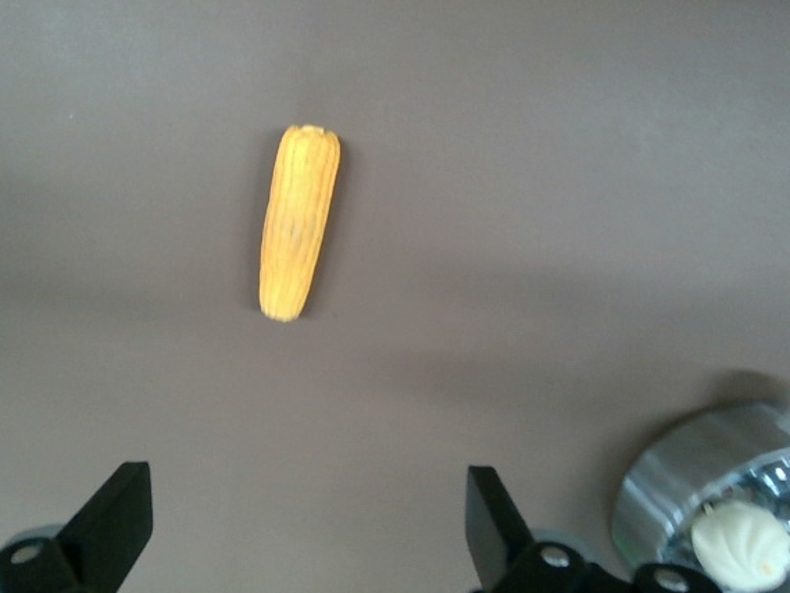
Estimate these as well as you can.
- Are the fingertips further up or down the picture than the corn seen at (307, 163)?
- The fingertips are further down in the picture.
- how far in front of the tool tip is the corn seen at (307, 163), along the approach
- Counting only the direction the gripper points, the corn is ahead of the jaw tips by 10.0 inches.
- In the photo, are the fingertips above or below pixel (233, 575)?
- In the photo, the fingertips are above pixel (233, 575).
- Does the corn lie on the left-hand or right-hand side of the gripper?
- To line up with the corn, the gripper must shift left.
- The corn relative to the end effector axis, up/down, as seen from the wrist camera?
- To bring the jaws onto the corn vertically in the wrist view, the gripper should travel 4.7 inches up.
